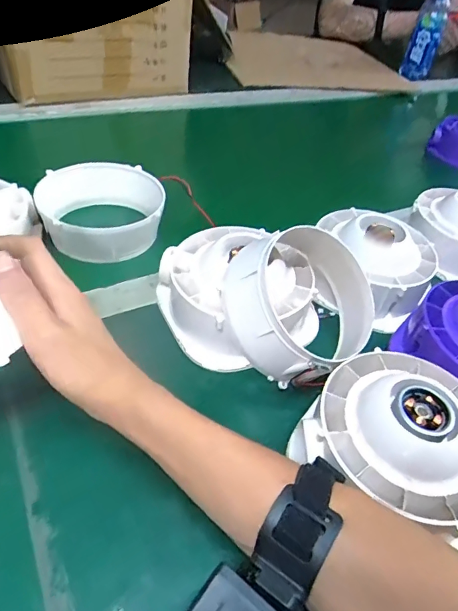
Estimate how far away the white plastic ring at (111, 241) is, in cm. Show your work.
Opposite edges: (33, 202), (165, 202)
Actual size ≈ 14.0 cm
Apparent size = 165 - 33 = 132 px
Focal length ≈ 450 px
Depth = focal length × actual size / apparent size = 450 × 14.0 / 132 = 47.7 cm
